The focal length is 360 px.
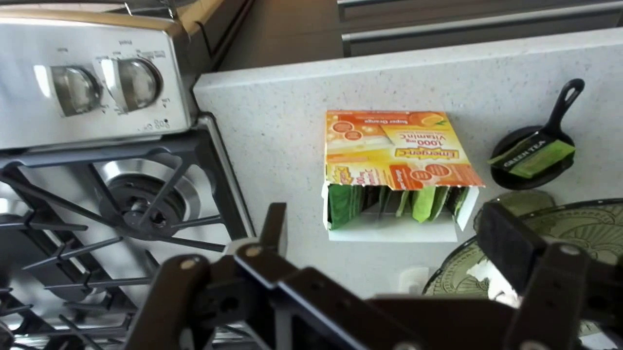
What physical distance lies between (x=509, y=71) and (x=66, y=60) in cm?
47.0

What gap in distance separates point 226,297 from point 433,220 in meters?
0.299

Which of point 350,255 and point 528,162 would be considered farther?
point 350,255

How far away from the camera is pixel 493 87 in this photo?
392 millimetres

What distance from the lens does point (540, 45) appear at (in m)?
0.371

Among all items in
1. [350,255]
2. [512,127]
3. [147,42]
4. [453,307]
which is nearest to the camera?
[453,307]

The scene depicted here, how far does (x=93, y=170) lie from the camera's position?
1.474ft

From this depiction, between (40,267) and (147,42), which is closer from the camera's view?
(147,42)

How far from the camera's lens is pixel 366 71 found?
38.1 cm

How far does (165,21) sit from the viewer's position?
1.241 feet

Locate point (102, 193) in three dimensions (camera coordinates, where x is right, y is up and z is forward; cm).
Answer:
(-28.1, -2.2, 47.5)

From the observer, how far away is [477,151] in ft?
1.468

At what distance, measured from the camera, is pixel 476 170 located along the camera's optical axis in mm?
468

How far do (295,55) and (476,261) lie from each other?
34.6 cm

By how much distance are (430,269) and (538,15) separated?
0.403 metres

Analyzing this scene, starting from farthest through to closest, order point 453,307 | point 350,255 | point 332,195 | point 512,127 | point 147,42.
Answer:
point 350,255
point 512,127
point 147,42
point 332,195
point 453,307

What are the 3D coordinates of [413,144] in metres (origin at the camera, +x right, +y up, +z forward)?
(0.100, 0.032, 0.358)

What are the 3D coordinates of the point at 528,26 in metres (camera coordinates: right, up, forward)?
(0.251, 0.177, 0.419)

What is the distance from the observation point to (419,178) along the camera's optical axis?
0.312 m

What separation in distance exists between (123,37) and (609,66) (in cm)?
50.2

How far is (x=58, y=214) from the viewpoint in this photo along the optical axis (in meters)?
0.519

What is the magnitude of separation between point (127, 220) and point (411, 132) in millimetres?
408
